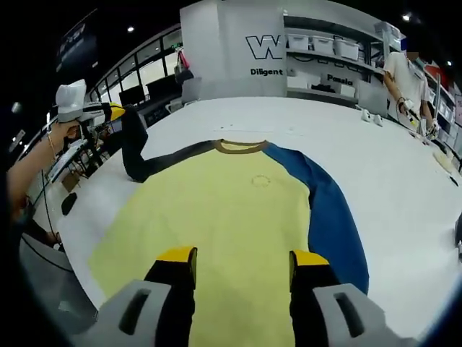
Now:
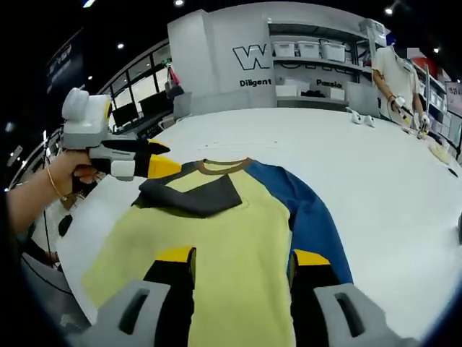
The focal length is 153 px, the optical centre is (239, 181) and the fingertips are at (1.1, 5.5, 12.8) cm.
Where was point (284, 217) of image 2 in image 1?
[304, 194]
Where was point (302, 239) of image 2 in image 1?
[320, 219]
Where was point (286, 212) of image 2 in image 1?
[306, 190]
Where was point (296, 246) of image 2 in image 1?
[314, 225]
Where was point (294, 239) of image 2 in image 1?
[312, 218]
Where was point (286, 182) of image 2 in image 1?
[304, 165]
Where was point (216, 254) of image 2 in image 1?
[236, 231]
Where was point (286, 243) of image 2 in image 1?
[306, 221]
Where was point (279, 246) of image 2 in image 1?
[299, 222]
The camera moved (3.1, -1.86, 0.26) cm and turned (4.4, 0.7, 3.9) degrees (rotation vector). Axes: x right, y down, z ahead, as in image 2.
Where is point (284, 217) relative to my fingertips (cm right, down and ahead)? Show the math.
In image 1: (304, 194)
Lens distortion: too large to triangulate
Estimated depth ≈ 20.5 cm
Right of the camera ≈ 6.3 cm
Down from the camera ≈ 5.1 cm
Offset = (right, down, depth) - fingertips = (6.3, 5.1, 20.5) - (1.1, 5.5, 12.8) = (5.2, -0.4, 7.7) cm
Between the fingers? no
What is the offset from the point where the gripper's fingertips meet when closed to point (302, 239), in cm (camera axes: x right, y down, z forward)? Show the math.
In image 1: (320, 219)
Lens distortion: too large to triangulate
Estimated depth ≈ 17.9 cm
Right of the camera ≈ 8.2 cm
Down from the camera ≈ 7.7 cm
Offset = (right, down, depth) - fingertips = (8.2, 7.7, 17.9) - (1.1, 5.5, 12.8) = (7.1, 2.2, 5.1) cm
Between the fingers? no
